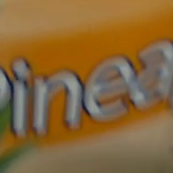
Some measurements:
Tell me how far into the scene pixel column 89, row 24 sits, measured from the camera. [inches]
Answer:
approximately 2.3 inches
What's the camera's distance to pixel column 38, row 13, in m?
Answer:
approximately 0.056 metres
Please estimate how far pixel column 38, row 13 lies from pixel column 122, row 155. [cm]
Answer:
approximately 3.2 centimetres
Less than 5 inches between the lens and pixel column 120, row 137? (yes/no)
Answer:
yes
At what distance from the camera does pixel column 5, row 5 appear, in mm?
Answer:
approximately 55 millimetres
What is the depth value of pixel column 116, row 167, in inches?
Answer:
approximately 2.8 inches
